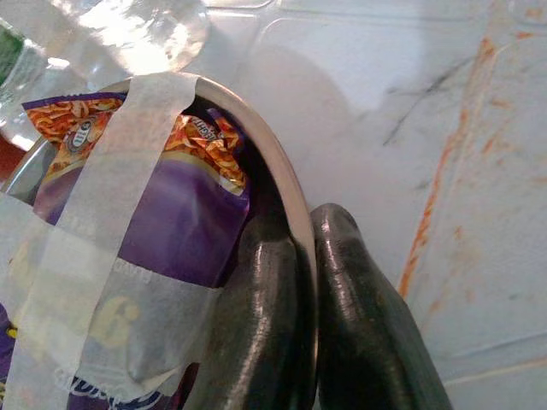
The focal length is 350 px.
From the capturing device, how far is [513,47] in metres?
0.11

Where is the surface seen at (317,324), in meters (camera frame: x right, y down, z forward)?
(0.009, 0.024, 0.070)

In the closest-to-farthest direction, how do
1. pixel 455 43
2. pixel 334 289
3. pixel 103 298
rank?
pixel 334 289 < pixel 103 298 < pixel 455 43

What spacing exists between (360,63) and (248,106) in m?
0.06

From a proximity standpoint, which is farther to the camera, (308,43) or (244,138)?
(308,43)

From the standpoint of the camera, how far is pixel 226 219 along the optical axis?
0.10 m

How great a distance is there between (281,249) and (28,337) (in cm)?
8.6

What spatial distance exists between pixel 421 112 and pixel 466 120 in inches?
0.57

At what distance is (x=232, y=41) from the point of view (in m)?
0.18

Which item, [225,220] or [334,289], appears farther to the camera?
[225,220]

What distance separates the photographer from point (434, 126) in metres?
0.12

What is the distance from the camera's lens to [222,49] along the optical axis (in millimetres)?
183

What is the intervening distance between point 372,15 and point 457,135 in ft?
0.23

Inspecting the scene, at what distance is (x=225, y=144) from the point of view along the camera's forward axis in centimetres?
10.3

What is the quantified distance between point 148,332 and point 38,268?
0.05 metres

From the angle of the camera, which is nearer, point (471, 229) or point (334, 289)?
point (334, 289)

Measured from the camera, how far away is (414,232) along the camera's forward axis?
10.5 cm

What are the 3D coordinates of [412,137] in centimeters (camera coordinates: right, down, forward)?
(4.7, -2.3, 11.7)

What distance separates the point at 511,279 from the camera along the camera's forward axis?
90 mm

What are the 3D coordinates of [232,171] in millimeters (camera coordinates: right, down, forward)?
(-12, -10, 102)

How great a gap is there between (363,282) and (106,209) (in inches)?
3.03

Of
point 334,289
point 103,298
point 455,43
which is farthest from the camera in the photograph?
point 455,43

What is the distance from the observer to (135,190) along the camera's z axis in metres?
0.10
